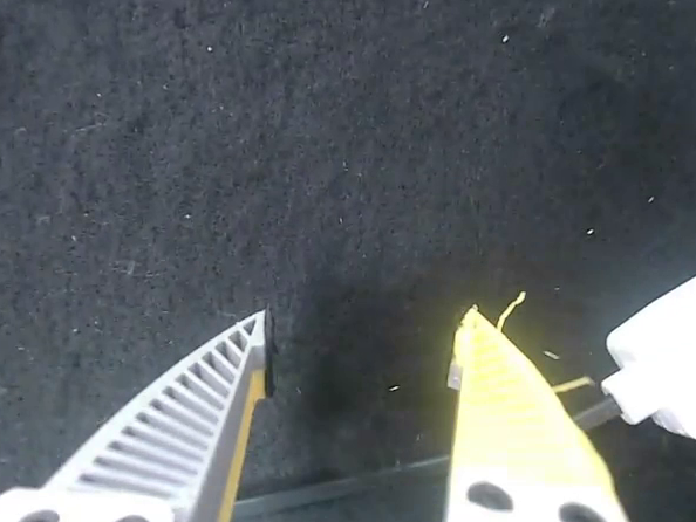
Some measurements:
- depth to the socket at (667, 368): 0.13 m
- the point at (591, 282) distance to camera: 0.14 m
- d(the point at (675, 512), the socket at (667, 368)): 0.04 m
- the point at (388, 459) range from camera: 0.14 m
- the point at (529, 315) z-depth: 0.14 m
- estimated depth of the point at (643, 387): 0.13 m
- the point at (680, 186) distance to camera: 0.15 m
